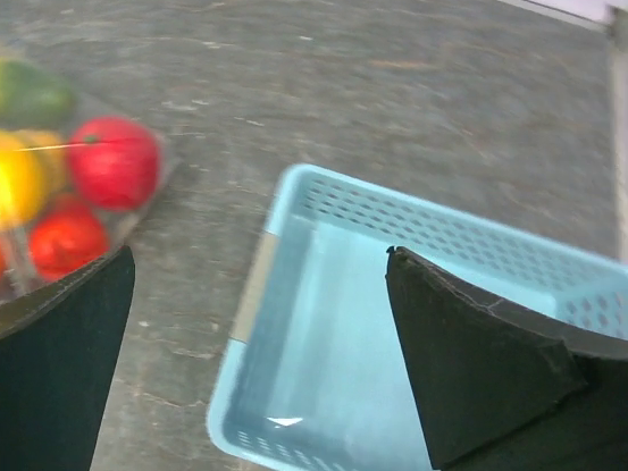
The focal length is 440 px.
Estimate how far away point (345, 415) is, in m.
0.358
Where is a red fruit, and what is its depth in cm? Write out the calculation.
Pixel: (114, 154)
Edge pixels: (114, 117), (114, 210)
Size in pixels = 210 - 117 = 93 px
Physical size ≈ 7.7 cm
Depth = focal length · physical size / size in pixels = 440 · 7.7 / 93 = 36.4 cm
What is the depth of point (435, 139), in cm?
47.3
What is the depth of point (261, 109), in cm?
46.4
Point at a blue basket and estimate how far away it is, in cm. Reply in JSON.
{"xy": [314, 396], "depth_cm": 36.1}
